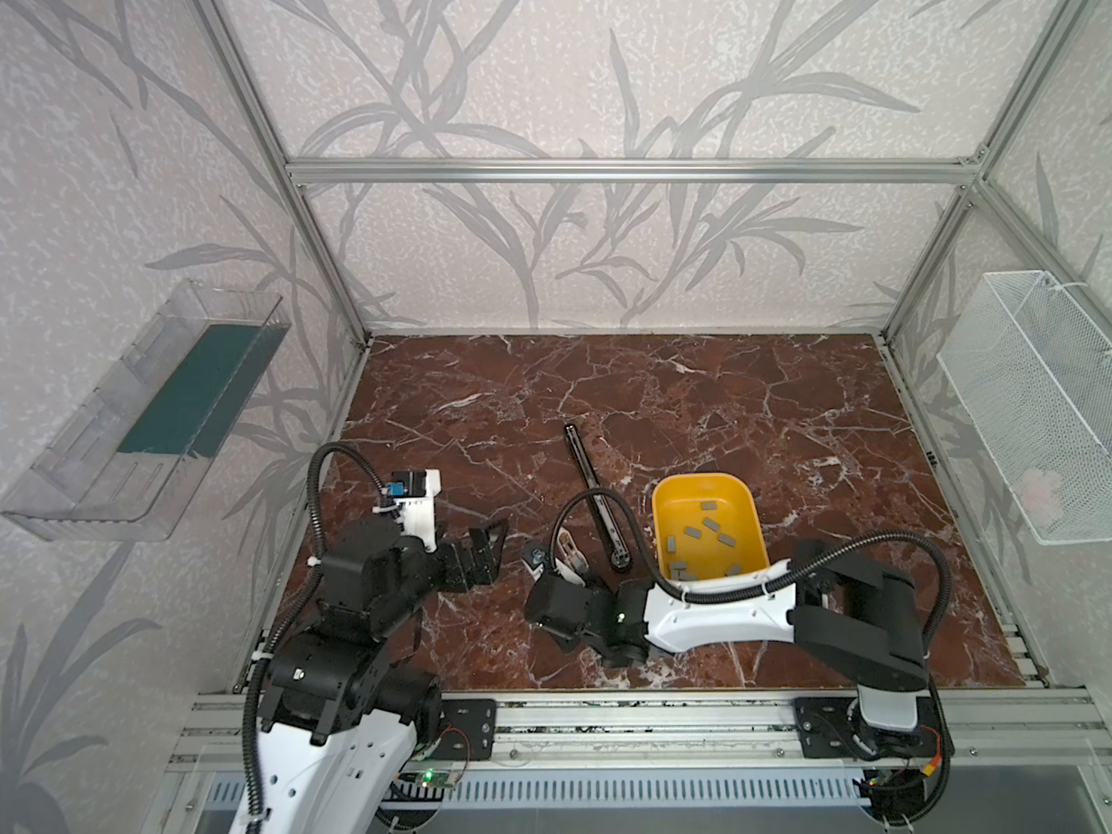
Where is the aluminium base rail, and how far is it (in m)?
(466, 723), 0.756 m
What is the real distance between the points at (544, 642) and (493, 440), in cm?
37.8
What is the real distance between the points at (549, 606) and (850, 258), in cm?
92.4
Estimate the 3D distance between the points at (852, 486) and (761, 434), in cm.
18.2
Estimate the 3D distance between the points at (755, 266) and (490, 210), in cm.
54.5
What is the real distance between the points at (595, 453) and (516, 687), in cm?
40.5
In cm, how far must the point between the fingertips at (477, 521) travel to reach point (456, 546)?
10.7
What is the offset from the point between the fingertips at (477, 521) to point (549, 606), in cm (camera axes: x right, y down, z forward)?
10.3, 7.0, -9.8
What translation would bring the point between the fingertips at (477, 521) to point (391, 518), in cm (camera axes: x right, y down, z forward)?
-4.6, -4.6, -17.0
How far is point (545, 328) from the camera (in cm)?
127.5
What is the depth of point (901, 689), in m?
0.485
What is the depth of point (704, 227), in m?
1.087
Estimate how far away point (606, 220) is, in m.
1.071
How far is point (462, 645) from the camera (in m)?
0.826
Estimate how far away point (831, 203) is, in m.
1.048
